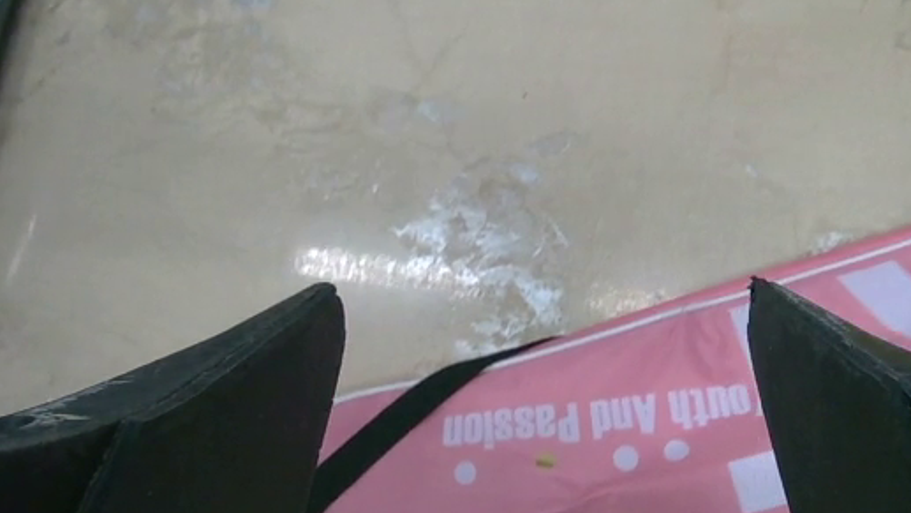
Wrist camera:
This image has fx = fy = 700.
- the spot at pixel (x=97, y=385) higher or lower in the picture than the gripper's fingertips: Lower.
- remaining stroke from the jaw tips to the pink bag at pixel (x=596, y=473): 3.4 centimeters.
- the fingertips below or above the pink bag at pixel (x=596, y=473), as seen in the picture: Above.
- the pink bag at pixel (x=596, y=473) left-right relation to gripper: Right.
